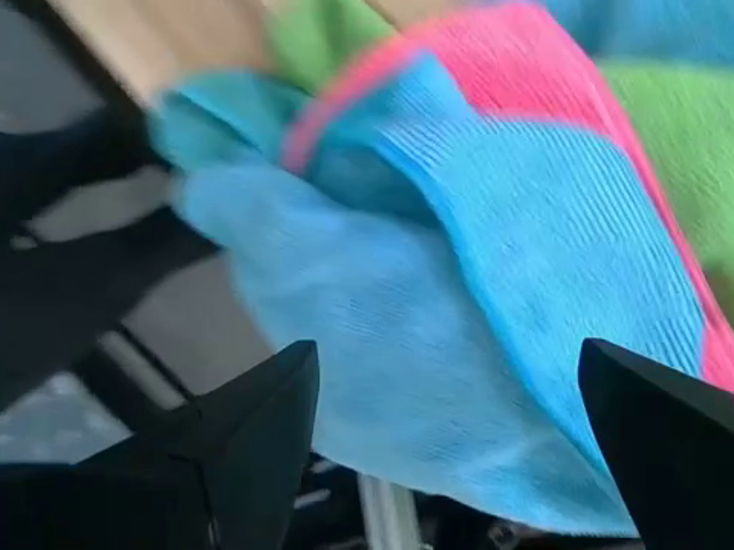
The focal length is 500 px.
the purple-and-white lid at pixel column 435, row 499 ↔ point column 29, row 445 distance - not in this picture
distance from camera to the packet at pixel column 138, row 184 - can't see any packet
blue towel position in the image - column 522, row 262
